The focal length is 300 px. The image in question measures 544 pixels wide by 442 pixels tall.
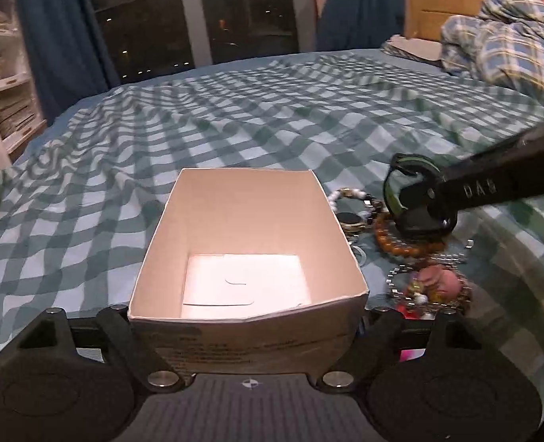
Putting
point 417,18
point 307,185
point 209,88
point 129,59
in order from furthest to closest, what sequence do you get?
point 417,18
point 129,59
point 209,88
point 307,185

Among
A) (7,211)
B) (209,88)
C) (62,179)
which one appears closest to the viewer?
(7,211)

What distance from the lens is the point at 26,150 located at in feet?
1.910

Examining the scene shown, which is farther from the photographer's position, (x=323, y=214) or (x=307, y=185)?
(x=307, y=185)

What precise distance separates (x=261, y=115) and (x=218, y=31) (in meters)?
1.185

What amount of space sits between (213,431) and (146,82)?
1391 mm

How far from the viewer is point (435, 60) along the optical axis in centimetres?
113.9

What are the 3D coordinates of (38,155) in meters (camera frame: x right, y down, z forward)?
(-0.484, -0.138, 0.469)

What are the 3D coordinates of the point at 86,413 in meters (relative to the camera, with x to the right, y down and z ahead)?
(-0.036, 0.039, 0.041)

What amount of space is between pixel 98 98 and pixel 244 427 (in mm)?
1311

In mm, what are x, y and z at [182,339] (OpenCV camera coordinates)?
(-29, 39, 90)

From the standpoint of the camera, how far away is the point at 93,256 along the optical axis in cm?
24.0

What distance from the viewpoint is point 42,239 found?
0.847 feet

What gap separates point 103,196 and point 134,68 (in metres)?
1.253

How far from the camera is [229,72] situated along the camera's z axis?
1.085 metres

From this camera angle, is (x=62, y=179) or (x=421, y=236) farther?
(x=62, y=179)

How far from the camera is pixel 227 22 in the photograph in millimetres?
1332

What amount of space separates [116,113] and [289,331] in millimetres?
741

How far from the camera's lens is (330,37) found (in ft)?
4.703

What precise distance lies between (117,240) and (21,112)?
1212 mm

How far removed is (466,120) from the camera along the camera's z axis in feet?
1.568

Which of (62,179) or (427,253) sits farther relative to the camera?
(62,179)

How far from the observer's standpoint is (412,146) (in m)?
0.362
